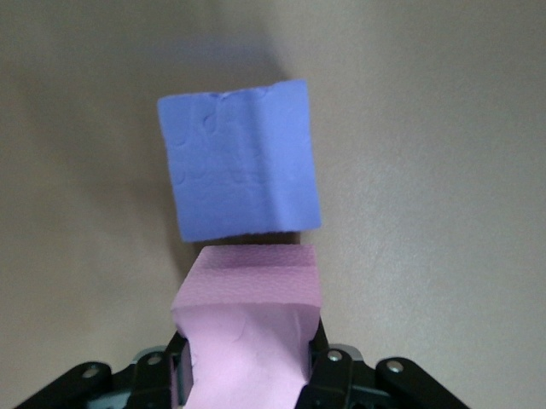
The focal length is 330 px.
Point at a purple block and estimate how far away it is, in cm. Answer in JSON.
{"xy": [239, 170], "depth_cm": 12.7}
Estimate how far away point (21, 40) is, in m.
0.177
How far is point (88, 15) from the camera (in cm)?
17.3
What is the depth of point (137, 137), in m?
0.186
